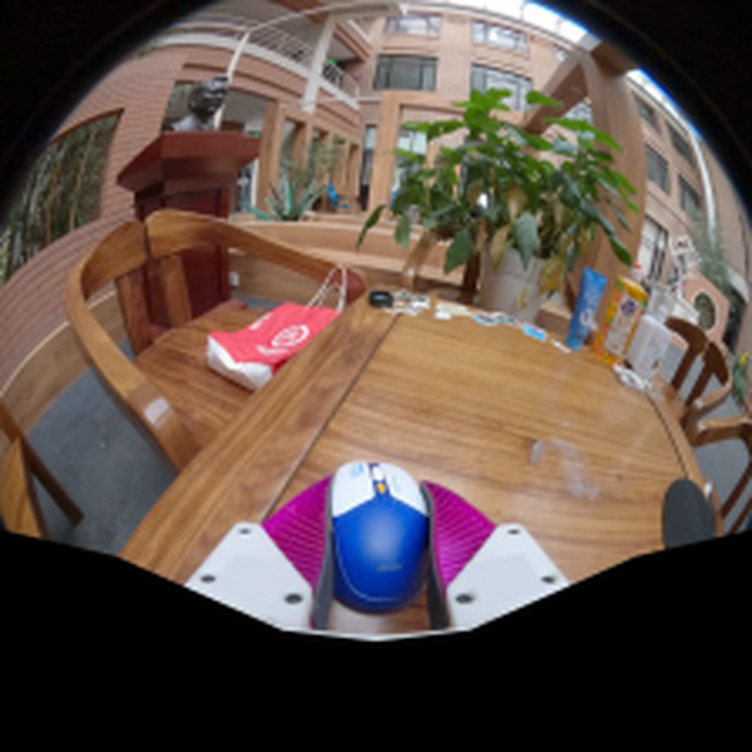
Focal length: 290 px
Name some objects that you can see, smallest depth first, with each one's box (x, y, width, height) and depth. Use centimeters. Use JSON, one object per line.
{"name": "blue tube", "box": [567, 269, 41, 80], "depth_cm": 41.2}
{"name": "small black object", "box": [369, 292, 24, 17], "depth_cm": 48.3}
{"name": "wooden chair", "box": [67, 212, 269, 258], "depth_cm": 49.3}
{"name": "red and white bag", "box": [208, 269, 138, 120], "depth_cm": 51.3}
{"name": "green potted plant", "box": [393, 91, 245, 228], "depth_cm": 69.2}

